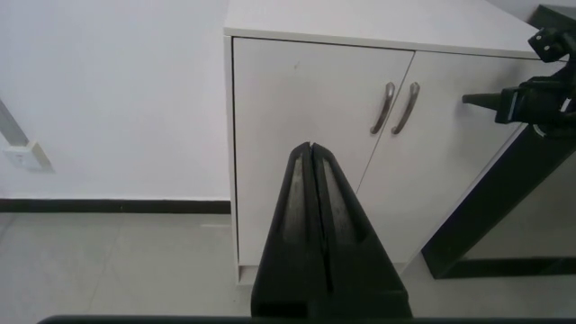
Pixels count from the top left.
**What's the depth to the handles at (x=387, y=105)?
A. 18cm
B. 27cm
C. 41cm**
C. 41cm

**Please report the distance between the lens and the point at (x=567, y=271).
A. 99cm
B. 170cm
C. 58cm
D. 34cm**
A. 99cm

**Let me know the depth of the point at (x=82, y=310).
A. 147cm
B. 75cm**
B. 75cm

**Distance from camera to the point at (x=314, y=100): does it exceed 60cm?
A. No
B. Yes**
A. No

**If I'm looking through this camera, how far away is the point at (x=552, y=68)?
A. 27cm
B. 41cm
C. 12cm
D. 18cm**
B. 41cm

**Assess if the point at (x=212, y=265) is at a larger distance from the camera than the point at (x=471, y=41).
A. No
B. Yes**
B. Yes

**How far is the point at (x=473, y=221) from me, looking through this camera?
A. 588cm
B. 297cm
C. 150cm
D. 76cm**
D. 76cm

